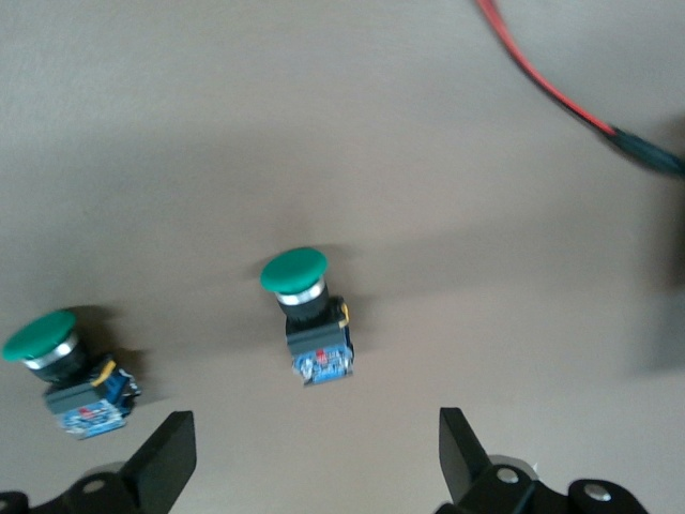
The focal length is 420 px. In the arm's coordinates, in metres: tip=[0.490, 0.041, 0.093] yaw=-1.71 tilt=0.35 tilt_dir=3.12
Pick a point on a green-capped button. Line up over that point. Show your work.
Green-capped button: pixel (295, 270)
Where the gripper would land: (320, 311)
Error right in the image ~ -0.012 m
Error up in the image ~ 0.026 m
Image right, in the arm's axes = (cos(yaw), sin(yaw)) = (cos(-1.71), sin(-1.71)) = (-0.139, -0.990)
Image up, in the arm's axes = (-sin(yaw), cos(yaw)) = (0.990, -0.139)
Move = error right * image right + error up * image up = -0.012 * (-0.139, -0.990) + 0.026 * (0.990, -0.139) = (0.027, 0.008) m
Target = tip + move = (0.490, 0.041) + (0.027, 0.008) = (0.517, 0.049) m
Length of the move = sqrt(0.027**2 + 0.008**2) = 0.028 m
Lined up before the move (within 0.02 m)? 0.028 >= 0.02, so no
